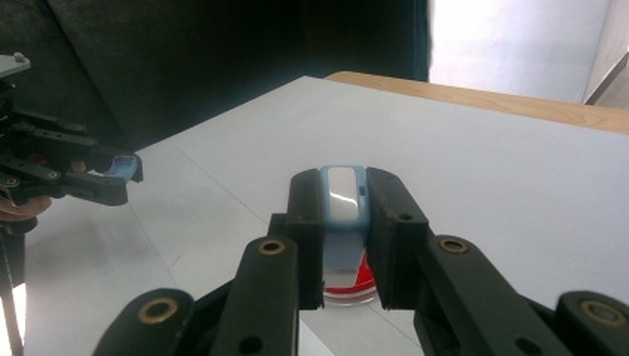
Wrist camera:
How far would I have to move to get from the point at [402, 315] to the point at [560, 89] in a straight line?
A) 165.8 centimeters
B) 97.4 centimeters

A)

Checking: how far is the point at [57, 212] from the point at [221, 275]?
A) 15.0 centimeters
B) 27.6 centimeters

B)

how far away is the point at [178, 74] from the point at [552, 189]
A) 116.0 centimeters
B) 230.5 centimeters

A)

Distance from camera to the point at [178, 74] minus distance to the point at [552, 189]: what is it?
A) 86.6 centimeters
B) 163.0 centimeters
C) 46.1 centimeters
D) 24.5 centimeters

A)

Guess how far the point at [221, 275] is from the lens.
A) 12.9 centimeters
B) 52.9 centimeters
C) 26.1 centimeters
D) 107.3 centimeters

C)

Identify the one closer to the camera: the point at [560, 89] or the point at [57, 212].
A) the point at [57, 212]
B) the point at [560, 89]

A)

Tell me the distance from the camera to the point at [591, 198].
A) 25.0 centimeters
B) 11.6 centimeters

A)

